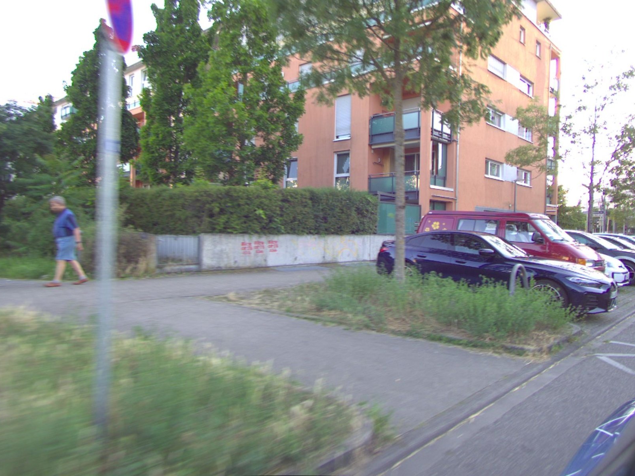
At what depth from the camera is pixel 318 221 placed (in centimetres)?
1320

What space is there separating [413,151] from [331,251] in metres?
9.69

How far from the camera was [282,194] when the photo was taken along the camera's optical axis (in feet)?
38.9

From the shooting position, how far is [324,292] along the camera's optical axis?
24.2ft

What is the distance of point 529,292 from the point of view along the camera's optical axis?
6.14 m

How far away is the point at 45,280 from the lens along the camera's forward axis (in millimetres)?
7904

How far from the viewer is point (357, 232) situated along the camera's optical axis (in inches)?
581

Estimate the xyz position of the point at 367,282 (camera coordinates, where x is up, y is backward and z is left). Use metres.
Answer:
(-0.75, -7.02, -0.86)

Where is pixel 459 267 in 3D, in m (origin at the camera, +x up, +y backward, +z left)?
(-0.58, -8.40, -2.94)

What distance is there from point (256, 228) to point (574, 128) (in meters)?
12.0

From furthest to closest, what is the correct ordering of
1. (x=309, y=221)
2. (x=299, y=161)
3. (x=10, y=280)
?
1. (x=299, y=161)
2. (x=309, y=221)
3. (x=10, y=280)

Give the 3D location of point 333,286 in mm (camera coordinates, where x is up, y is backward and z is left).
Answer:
(-846, -7257, -293)

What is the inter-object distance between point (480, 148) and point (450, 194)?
3936 millimetres

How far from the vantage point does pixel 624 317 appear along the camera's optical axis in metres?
7.63

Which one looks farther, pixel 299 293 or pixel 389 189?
pixel 389 189

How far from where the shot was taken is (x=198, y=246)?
10495 millimetres

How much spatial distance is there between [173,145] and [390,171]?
35.8 ft

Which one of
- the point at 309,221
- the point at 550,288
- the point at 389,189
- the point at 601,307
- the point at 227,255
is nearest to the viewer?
the point at 550,288

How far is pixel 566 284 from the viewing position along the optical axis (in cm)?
716

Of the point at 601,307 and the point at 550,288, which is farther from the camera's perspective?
the point at 601,307

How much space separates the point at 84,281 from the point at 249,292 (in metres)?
3.43

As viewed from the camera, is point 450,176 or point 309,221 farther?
point 450,176

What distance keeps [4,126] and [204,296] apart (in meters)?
9.46
